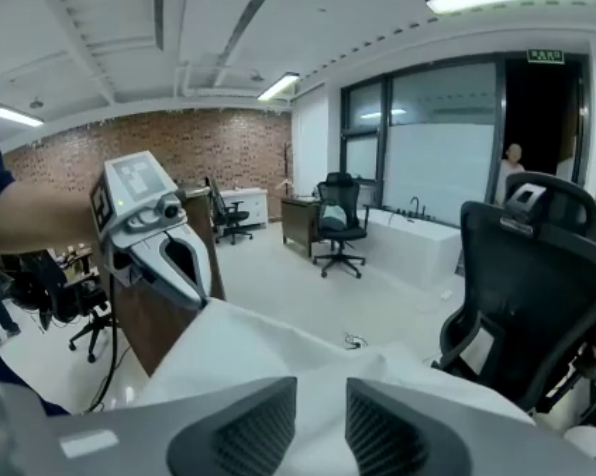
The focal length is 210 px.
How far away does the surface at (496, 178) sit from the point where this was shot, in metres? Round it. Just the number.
1.69
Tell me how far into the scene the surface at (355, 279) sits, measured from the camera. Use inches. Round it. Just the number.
87
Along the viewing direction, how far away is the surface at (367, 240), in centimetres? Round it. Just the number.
251
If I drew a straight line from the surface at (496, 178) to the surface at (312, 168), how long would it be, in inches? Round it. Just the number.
121
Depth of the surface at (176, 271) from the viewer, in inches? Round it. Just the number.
9
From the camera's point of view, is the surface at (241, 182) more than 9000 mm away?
nope
